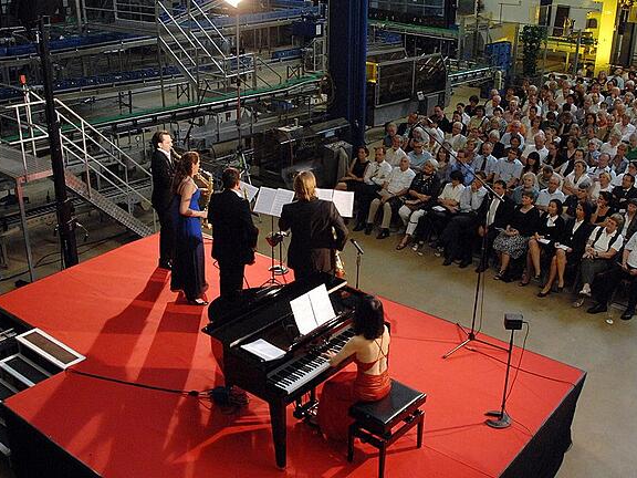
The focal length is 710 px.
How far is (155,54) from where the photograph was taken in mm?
19751

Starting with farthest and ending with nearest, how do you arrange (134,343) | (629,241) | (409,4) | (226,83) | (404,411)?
(409,4)
(226,83)
(629,241)
(134,343)
(404,411)

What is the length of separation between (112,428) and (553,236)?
542 centimetres

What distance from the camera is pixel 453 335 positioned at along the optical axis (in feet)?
21.3

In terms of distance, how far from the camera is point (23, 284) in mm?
8214

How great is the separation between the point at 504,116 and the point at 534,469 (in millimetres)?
8314

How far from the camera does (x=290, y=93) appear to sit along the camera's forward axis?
13.2 m

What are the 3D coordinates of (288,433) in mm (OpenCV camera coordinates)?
(-221, 1419, 5239)

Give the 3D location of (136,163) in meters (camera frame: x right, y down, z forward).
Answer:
(-2.46, -1.03, 9.78)

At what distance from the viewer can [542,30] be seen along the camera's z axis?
1793 centimetres

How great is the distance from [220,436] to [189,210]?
2.22 m

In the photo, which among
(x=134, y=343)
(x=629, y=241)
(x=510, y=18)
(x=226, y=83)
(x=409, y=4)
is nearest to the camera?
(x=134, y=343)

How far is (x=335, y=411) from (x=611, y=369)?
3.41 m

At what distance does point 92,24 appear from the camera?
44.8 feet

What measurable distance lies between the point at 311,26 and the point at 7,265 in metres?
10.8

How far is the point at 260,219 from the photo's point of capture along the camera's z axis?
34.4 feet

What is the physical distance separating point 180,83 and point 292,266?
28.2 ft

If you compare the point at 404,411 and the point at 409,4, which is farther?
the point at 409,4

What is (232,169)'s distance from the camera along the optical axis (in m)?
6.09

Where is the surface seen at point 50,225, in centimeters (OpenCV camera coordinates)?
(-371, -19, 1006)

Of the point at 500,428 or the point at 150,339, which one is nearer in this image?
the point at 500,428

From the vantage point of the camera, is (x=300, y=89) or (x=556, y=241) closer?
(x=556, y=241)

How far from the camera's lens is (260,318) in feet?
16.8
